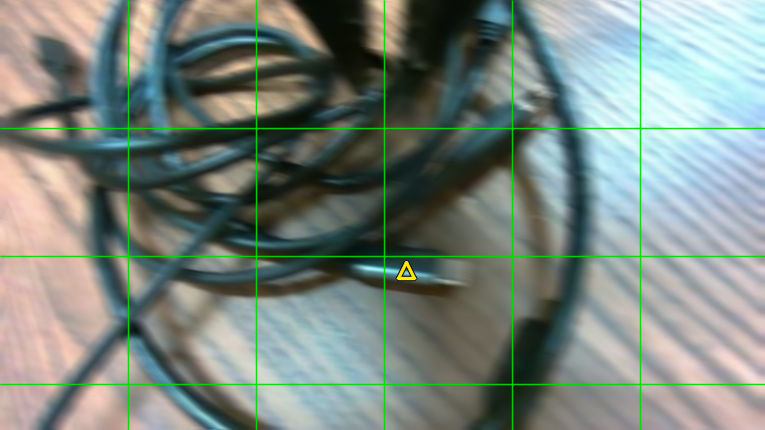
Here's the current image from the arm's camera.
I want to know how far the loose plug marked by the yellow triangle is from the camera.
The camera is 10.1 cm from the loose plug marked by the yellow triangle.
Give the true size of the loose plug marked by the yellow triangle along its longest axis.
That's around 3.2 cm.
